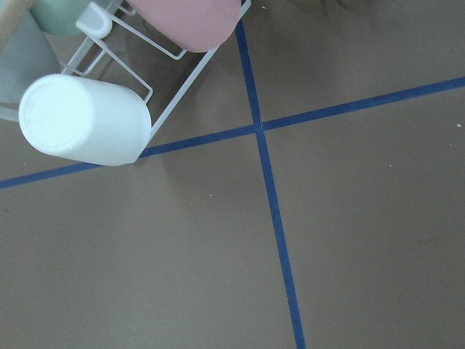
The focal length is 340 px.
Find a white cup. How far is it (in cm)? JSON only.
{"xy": [80, 119], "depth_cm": 22.3}
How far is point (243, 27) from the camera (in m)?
0.36
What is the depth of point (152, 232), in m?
0.38
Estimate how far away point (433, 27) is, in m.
0.34
